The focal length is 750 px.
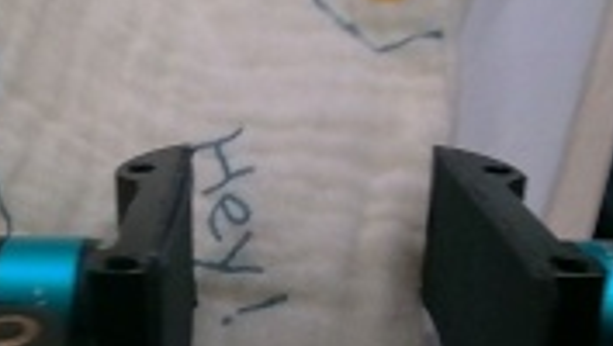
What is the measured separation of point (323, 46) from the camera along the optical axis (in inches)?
5.65

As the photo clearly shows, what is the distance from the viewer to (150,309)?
70 millimetres

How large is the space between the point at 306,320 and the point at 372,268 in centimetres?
1.4

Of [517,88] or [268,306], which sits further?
[517,88]

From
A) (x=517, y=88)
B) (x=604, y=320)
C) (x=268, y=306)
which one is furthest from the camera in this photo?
(x=517, y=88)

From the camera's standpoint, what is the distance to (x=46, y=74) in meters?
0.135

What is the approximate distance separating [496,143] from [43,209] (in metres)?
0.080

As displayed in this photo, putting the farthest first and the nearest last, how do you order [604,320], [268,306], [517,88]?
[517,88], [268,306], [604,320]

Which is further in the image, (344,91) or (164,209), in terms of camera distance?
(344,91)

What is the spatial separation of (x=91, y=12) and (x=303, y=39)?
41 millimetres

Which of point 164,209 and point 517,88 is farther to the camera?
point 517,88

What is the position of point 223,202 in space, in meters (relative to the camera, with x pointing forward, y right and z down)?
(0.127, -0.014, 0.005)

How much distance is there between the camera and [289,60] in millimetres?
141

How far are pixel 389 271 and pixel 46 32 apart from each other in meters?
0.077

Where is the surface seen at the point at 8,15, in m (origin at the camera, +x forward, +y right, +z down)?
(0.136, -0.056, -0.029)

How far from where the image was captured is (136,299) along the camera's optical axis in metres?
0.070

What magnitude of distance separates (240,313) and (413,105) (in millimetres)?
50

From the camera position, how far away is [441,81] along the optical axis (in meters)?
0.142

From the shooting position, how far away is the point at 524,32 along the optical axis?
150 millimetres

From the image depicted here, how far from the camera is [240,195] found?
128 mm

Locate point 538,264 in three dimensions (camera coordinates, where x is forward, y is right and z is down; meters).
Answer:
(0.077, 0.023, 0.009)

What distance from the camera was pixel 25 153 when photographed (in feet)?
0.417

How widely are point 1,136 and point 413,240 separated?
0.073 m
